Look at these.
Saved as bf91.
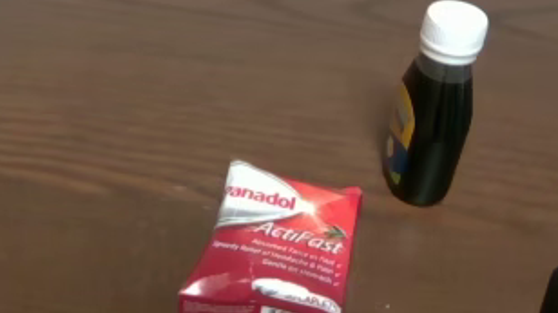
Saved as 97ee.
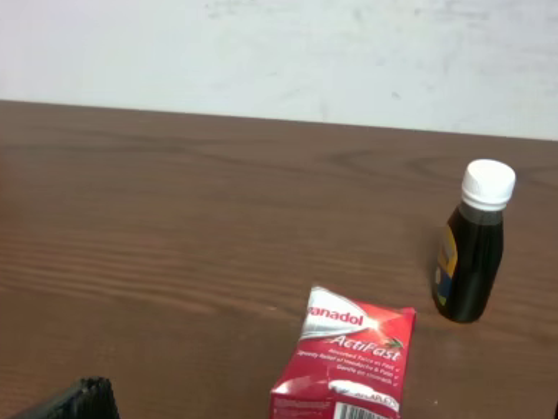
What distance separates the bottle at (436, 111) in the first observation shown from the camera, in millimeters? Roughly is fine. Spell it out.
Two hundred eighty-nine millimetres
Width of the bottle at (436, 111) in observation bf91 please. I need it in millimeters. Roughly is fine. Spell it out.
Thirty-seven millimetres
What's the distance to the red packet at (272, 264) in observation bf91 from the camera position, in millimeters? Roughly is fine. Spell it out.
Two hundred forty-nine millimetres
